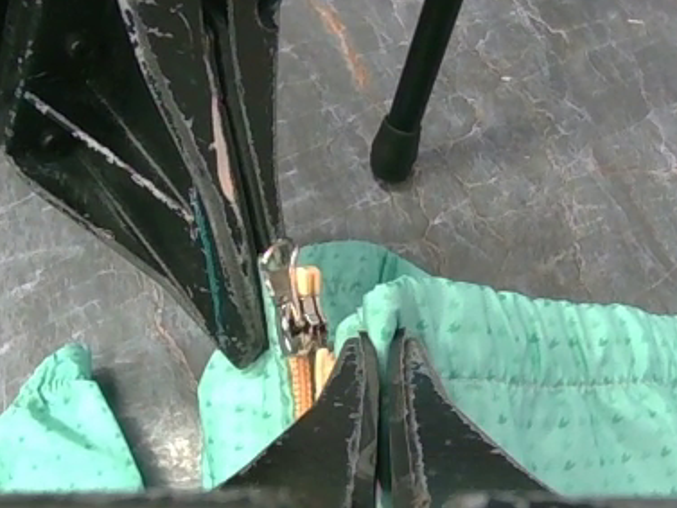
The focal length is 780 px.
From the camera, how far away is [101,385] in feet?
0.943

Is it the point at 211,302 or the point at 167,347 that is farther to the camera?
the point at 167,347

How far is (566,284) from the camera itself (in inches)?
11.65

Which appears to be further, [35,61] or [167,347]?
[167,347]

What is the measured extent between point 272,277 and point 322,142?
16.3 centimetres

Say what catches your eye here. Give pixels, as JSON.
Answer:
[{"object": "orange zipper tape", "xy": [307, 374]}]

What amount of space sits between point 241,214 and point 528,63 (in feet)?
0.713

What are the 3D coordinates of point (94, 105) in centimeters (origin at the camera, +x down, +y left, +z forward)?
(-3.5, 5.7, 18.6)

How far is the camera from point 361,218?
0.315 m

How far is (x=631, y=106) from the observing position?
0.334m

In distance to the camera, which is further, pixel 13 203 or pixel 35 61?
pixel 13 203

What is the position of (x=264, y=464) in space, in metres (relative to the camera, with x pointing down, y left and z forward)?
(0.024, 0.008, 0.089)

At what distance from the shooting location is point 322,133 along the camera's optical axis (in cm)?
33.6

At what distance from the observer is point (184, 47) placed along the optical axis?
0.162 m

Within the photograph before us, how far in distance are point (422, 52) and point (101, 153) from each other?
0.136 m

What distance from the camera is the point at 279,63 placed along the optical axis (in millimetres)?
355

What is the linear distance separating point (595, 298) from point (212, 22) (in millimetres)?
190

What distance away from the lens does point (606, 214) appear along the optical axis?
0.309m
